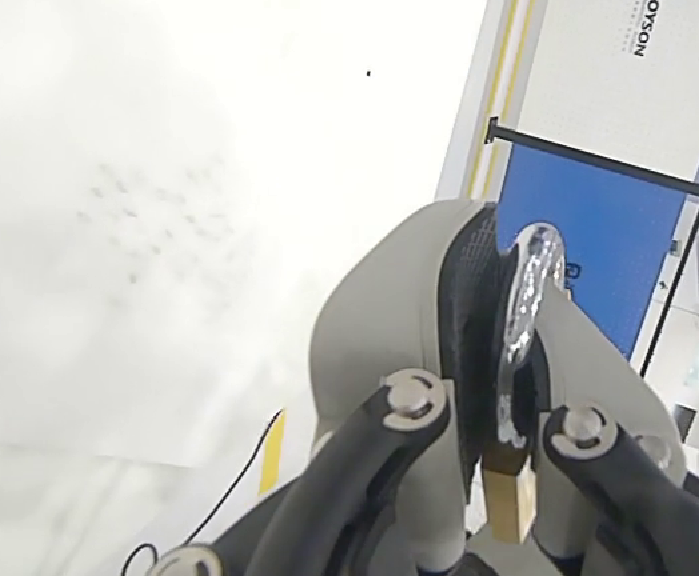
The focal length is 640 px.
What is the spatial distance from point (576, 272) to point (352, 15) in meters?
3.178

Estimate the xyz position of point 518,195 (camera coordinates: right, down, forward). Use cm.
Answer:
(90.7, -50.7, 339.5)

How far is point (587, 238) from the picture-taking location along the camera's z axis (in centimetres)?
325.4

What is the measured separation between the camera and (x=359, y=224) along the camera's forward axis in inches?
22.15

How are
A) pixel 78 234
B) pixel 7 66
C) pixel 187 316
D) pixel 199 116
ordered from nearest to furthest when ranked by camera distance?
pixel 7 66 → pixel 78 234 → pixel 199 116 → pixel 187 316

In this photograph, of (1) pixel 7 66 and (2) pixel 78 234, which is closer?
(1) pixel 7 66

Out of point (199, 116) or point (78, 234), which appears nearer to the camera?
point (78, 234)

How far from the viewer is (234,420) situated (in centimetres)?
48.7

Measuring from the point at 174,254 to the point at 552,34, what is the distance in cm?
311.5

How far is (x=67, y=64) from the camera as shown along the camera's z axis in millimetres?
262

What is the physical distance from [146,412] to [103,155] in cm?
15.9

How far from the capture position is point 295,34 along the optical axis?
379 millimetres

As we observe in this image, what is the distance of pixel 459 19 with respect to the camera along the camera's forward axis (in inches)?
23.34

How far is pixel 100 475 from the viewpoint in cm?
38.2

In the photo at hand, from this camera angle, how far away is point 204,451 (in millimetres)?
468

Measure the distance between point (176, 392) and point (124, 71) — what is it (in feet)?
0.636

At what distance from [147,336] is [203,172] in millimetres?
90

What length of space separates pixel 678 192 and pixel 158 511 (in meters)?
3.083

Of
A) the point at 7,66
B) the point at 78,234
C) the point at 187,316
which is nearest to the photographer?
the point at 7,66

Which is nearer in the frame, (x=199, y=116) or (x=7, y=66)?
(x=7, y=66)

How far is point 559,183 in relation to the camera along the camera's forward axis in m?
3.238

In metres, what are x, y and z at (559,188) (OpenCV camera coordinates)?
(1.096, -0.529, 3.248)

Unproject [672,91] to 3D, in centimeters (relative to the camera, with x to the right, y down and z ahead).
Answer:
(151.5, -94.5, 276.9)
